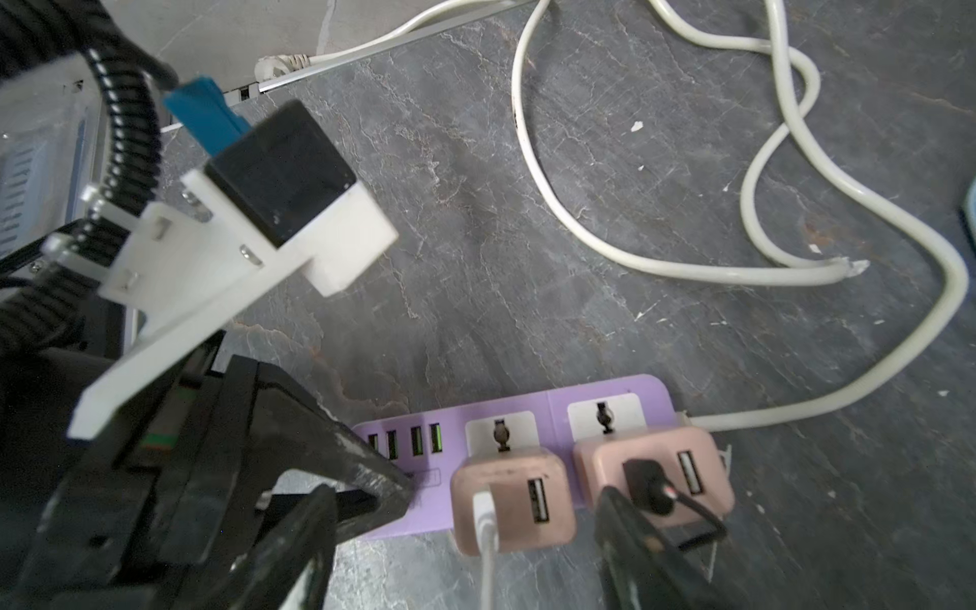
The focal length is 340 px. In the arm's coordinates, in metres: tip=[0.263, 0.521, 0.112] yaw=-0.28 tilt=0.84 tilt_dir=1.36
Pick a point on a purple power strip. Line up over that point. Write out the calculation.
Purple power strip: pixel (428, 515)
Where the gripper would land: (476, 493)
Error right in the image ≈ -0.024 m
Error up in the image ≈ -0.014 m
Image right, in the arm's axes = (cos(yaw), sin(yaw)) = (cos(-0.28), sin(-0.28)) = (0.961, -0.276)
Image up, in the arm's axes = (-sin(yaw), cos(yaw)) = (0.276, 0.961)
Move = error right × image right + error up × image up = -0.024 × (0.961, -0.276) + (-0.014) × (0.276, 0.961) = (-0.027, -0.007) m
Goal = tip + move = (0.263, 0.521) + (-0.027, -0.007) = (0.236, 0.514) m
Length of the move = √((-0.027)² + (-0.007)²) = 0.028 m
Lined up before moving (within 0.02 m)? 0.028 ≥ 0.02, so no
